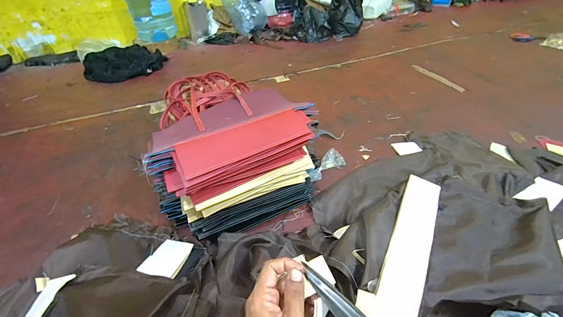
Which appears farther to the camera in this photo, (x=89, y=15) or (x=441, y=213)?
(x=89, y=15)

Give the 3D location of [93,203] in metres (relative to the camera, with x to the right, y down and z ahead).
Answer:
(-0.587, 0.141, 0.843)

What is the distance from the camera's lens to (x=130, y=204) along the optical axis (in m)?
0.819

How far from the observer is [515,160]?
0.910m

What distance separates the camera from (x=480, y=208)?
657 mm

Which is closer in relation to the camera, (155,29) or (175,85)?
(175,85)

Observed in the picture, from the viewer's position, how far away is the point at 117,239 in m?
0.683

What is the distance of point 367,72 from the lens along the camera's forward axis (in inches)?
60.75

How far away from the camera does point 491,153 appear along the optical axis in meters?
0.896

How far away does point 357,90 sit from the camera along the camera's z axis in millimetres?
1363

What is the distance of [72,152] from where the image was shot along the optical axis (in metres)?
1.045

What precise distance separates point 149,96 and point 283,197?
112.2 centimetres

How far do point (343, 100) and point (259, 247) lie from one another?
2.868ft

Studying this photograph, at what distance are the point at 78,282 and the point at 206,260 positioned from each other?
25.1 cm

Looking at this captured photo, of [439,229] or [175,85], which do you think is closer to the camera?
[439,229]

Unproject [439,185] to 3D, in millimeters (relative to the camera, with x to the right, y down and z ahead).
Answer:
(413, 71, 707)

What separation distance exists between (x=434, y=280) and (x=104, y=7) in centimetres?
275.4

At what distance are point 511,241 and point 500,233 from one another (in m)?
0.023

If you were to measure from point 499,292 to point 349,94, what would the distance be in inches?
39.49

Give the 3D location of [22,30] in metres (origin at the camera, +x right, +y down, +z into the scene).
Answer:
(-1.954, -0.965, 2.039)

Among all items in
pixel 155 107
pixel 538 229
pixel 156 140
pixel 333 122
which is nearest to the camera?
pixel 538 229

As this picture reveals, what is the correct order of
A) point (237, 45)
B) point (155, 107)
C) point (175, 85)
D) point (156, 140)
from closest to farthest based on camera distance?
point (156, 140)
point (175, 85)
point (155, 107)
point (237, 45)

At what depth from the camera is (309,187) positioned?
0.754 m
